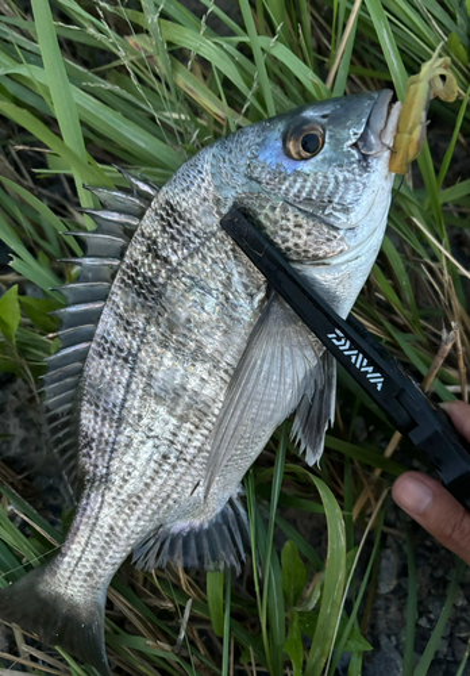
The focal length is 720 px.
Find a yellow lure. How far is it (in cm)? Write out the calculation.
Location: (420, 108)
Edge pixels: (393, 172), (440, 45)
Apparent span = √((440 − 393)² + (172 − 45)²) = 135 px
True span ≈ 5.2 cm
Depth = focal length × true span / apparent span = 720 × 5.2 / 135 = 27.7 cm
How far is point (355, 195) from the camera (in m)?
0.283
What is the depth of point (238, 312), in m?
0.303
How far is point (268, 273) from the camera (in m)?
0.295
